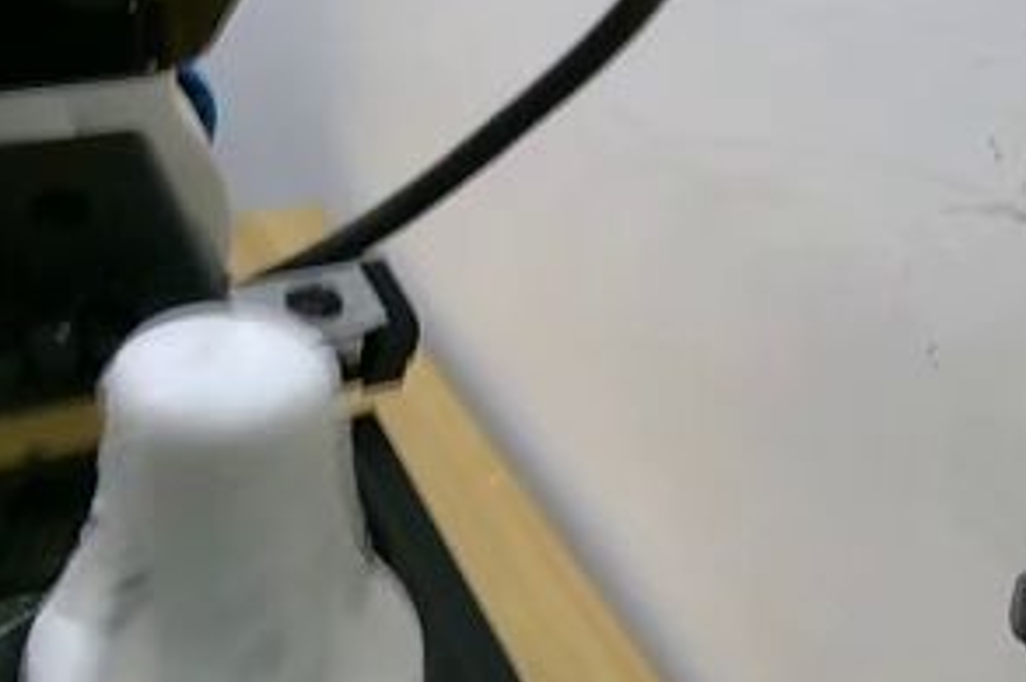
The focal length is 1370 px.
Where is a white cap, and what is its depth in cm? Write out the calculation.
Position in the image: (218, 666)
Edge pixels: (29, 647), (418, 647)
Size in the image = 418 - 29 = 389 px
Actual size: about 2.5 cm
Distance from the camera = focal length * actual size / size in the image = 1370 * 2.5 / 389 = 8.8 cm
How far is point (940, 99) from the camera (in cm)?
28.6
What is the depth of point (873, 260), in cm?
31.7
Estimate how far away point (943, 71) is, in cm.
28.3
